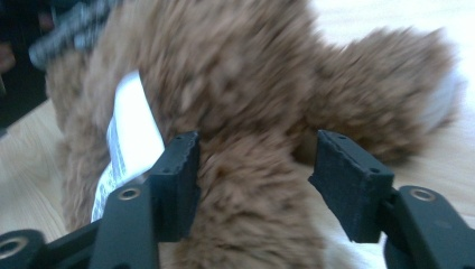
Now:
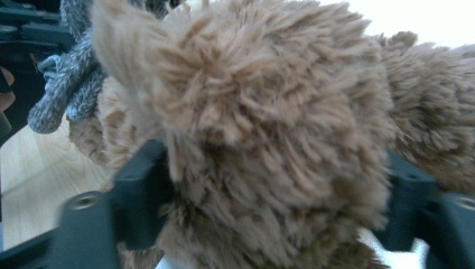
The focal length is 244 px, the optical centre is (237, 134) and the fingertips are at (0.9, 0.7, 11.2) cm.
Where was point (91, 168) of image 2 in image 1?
[54, 170]
